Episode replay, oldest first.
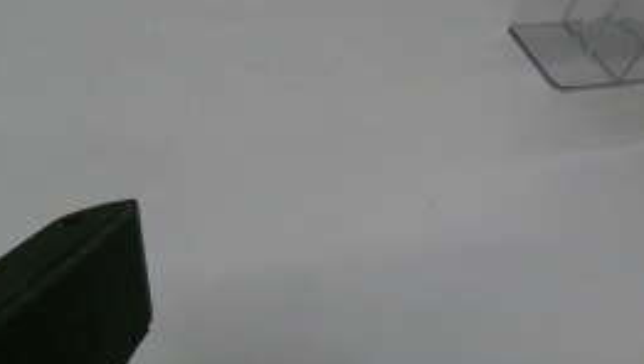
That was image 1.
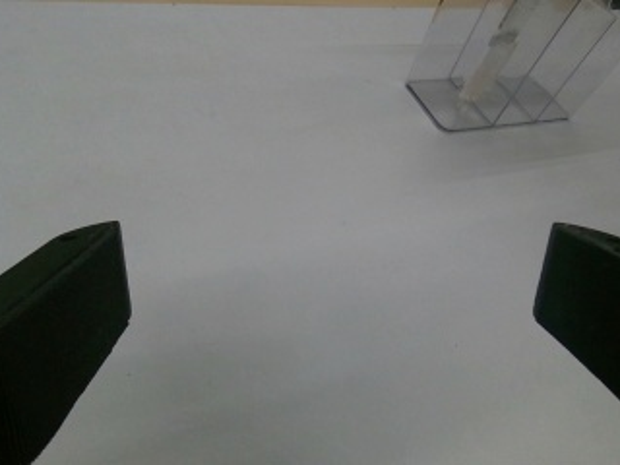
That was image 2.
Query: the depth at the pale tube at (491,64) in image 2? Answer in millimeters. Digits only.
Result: 265
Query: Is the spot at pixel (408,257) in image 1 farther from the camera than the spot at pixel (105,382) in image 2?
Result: yes
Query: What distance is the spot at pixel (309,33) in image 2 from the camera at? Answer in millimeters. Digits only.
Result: 334
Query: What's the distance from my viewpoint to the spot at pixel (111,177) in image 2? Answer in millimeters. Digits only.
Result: 211
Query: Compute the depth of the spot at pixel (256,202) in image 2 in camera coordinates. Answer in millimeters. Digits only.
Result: 220
